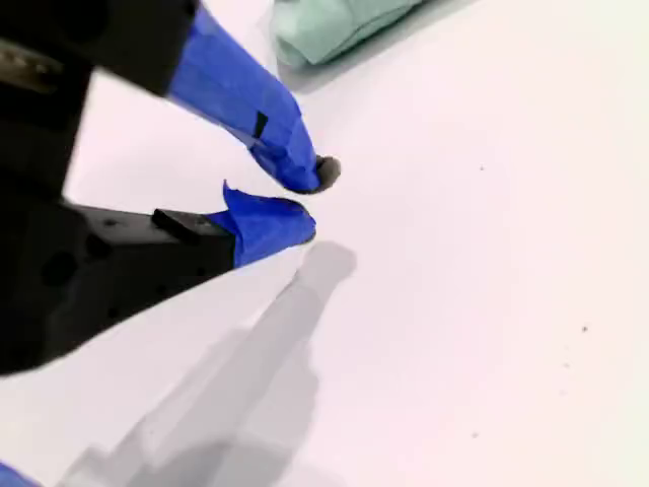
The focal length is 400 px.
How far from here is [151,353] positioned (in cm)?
14.2

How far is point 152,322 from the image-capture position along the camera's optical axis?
5.85 inches

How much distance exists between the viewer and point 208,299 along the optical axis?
14.4 cm

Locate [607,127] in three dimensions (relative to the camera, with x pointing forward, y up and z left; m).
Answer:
(0.117, 0.036, -0.083)

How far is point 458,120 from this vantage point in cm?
14.2

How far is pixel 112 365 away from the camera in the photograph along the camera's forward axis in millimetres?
145

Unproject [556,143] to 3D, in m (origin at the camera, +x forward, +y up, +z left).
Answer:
(0.121, 0.032, -0.070)

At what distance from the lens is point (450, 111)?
0.146 metres

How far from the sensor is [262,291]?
0.137 meters

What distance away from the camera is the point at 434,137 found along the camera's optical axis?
0.142 meters

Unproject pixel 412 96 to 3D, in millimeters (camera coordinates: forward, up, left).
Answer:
(159, 61, -34)

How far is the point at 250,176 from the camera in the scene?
6.83 inches
